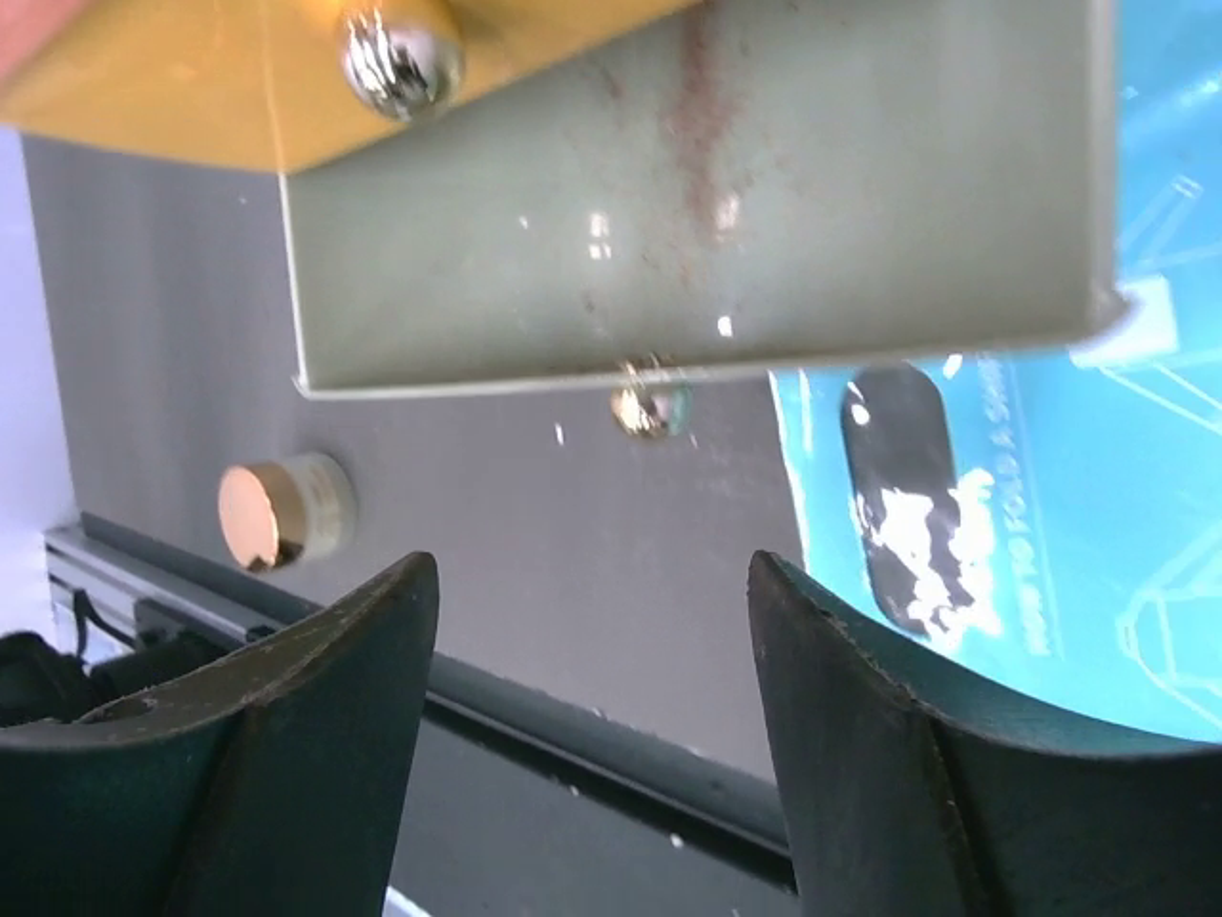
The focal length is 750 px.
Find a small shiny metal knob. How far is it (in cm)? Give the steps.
Location: (401, 67)
Endpoints: (344, 53), (457, 89)
Apparent size = sqrt((457 - 344)**2 + (89 - 53)**2) = 119 px
True size ~ 2.0 cm
Distance from the camera = focal length * true size / apparent size = 750 * 2.0 / 119 = 12.6 cm
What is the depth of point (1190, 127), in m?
0.173
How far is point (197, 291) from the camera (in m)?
0.458
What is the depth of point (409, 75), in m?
0.131
